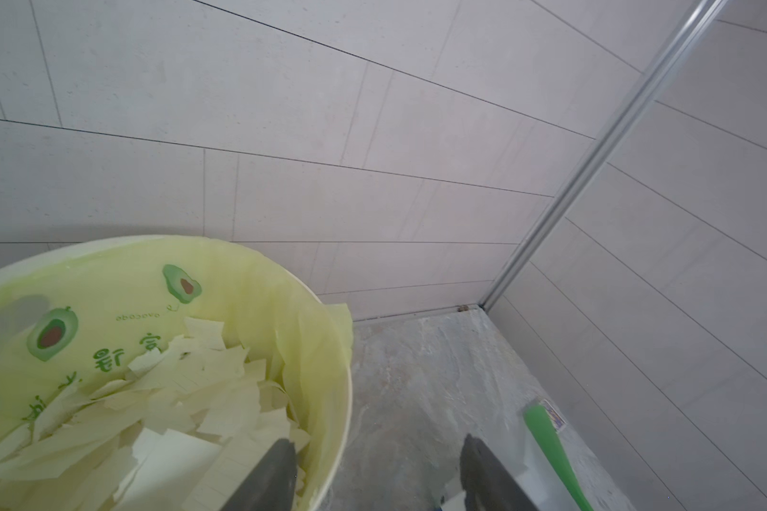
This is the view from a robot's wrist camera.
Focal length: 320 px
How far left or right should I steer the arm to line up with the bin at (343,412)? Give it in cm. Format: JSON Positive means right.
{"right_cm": -2.8}
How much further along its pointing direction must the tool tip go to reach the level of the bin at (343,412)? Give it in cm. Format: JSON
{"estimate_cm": 10.4}
